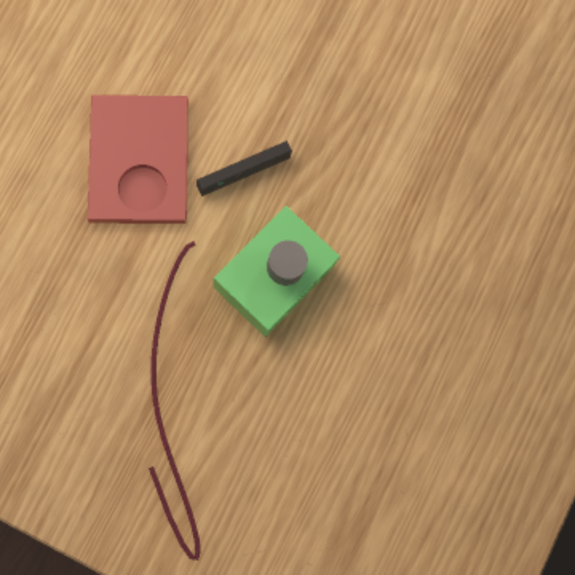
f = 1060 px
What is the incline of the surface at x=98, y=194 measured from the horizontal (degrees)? 0 degrees
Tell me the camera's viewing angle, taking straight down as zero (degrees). 11 degrees
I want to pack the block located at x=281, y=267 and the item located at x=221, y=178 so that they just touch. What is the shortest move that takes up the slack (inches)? 1.6 inches
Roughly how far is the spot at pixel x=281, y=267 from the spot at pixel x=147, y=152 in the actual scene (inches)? 5.9 inches
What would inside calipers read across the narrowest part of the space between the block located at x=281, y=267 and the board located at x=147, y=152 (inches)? 2.0 inches
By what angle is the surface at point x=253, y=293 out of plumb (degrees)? 90 degrees
